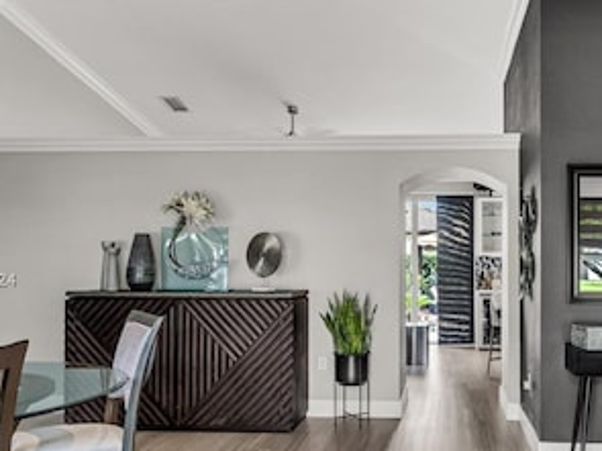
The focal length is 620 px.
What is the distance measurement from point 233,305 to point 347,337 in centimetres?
94

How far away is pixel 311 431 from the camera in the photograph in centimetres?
477

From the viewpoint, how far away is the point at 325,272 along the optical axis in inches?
212

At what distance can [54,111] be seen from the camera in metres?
6.84

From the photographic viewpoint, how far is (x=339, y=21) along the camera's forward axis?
5349mm

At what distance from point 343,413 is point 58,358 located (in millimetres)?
2551

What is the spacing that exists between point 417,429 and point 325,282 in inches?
58.3

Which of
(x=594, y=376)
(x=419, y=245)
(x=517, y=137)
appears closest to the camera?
(x=594, y=376)

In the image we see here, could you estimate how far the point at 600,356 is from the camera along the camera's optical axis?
331cm

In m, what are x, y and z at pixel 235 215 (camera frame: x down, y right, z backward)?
(-0.07, -0.53, -5.56)

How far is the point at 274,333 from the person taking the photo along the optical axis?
488 cm

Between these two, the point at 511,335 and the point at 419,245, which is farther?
the point at 419,245

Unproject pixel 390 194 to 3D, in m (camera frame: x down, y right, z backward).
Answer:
(-0.26, 0.79, -5.29)

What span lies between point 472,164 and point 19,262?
4.03 m

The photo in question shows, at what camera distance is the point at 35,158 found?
5936 mm

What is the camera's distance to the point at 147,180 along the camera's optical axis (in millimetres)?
5717

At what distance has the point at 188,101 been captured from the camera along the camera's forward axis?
7.56 m

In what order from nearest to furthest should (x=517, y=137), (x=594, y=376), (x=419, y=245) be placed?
1. (x=594, y=376)
2. (x=517, y=137)
3. (x=419, y=245)

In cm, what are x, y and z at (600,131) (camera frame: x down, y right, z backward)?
(-60, 191, -374)

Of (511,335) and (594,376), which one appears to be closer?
(594,376)

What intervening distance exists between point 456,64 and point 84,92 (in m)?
3.87

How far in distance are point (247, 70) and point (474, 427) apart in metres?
4.09
